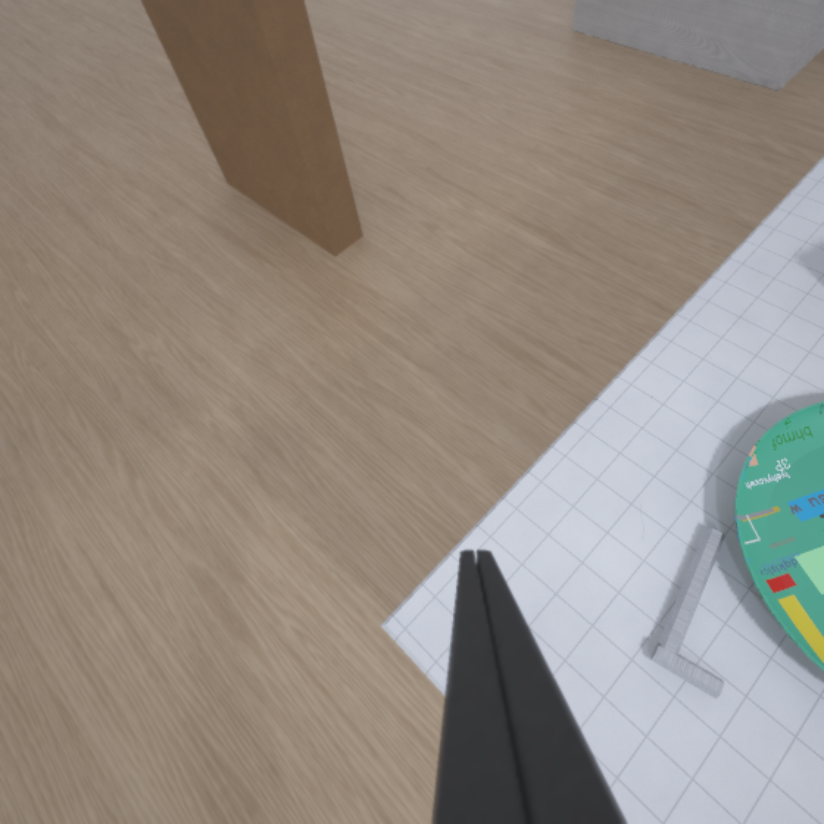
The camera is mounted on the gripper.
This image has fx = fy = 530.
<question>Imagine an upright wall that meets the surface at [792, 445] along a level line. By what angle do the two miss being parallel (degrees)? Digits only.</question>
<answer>65</answer>
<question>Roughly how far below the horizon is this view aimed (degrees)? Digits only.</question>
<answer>58</answer>
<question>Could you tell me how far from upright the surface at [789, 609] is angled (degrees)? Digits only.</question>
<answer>66</answer>
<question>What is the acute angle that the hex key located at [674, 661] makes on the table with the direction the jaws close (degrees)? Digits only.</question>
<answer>57</answer>
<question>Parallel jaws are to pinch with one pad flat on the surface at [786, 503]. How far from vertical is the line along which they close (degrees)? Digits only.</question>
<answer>0</answer>
